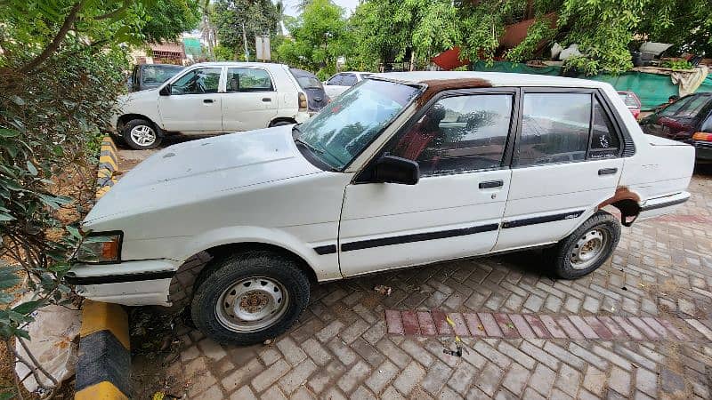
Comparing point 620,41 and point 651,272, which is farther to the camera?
point 620,41

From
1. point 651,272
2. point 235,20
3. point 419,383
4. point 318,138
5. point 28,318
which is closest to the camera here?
point 28,318

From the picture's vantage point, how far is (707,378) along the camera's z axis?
2.36 m

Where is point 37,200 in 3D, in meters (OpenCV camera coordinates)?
(-1.84, 0.00, 1.95)

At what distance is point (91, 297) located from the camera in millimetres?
1935

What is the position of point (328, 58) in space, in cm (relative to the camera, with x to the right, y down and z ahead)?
(-171, -893, 2127)

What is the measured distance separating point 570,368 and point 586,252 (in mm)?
1367

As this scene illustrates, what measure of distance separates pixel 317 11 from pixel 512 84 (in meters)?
19.8

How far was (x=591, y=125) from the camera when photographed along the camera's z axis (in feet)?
8.95

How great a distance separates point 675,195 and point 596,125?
4.52 ft

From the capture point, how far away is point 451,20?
13.7 m

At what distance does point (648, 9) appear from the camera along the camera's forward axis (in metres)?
10.0

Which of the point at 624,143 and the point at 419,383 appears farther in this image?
the point at 624,143

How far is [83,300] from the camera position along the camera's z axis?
2375 mm

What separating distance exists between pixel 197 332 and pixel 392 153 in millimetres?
1898

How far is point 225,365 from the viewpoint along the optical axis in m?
2.21

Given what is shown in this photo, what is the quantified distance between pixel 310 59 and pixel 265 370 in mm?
22324

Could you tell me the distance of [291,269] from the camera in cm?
221

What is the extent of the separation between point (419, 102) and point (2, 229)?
7.92ft

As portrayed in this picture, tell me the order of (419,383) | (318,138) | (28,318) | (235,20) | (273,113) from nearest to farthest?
1. (28,318)
2. (419,383)
3. (318,138)
4. (273,113)
5. (235,20)

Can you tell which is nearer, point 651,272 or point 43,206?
point 43,206

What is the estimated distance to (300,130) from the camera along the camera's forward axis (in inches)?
115

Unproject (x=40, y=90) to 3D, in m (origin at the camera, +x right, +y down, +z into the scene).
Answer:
(-2.69, -0.94, 2.88)
